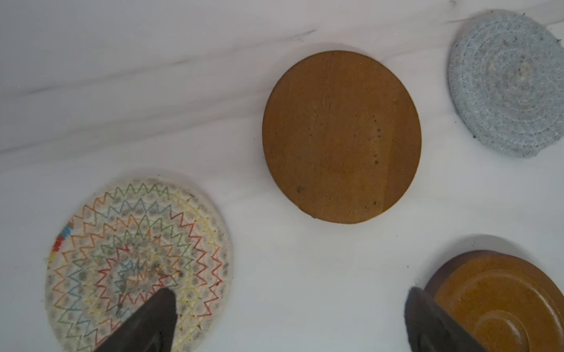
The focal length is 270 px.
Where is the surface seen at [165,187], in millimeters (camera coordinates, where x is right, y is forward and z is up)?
(-72, 170, -6)

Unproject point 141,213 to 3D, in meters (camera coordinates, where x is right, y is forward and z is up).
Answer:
(-0.085, 0.168, -0.021)

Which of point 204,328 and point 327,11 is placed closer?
point 204,328

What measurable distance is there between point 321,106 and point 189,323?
14.8 centimetres

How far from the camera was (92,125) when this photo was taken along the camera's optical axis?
0.172 m

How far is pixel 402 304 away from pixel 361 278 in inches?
1.25

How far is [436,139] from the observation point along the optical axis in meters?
0.188

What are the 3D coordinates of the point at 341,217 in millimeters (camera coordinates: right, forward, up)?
(38, 170, -24)

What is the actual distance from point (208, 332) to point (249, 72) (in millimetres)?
156

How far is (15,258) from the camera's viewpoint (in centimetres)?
16.5

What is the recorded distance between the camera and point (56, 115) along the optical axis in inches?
6.74

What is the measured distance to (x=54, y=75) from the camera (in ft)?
0.566

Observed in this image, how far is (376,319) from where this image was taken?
17.7cm

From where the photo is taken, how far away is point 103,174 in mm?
171

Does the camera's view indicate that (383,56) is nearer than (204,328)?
No

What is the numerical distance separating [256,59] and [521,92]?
0.197 m

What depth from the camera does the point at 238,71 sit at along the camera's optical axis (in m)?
0.181

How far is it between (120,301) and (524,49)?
0.320m

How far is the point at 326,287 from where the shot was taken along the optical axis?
0.176m

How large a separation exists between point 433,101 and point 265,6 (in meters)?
0.139
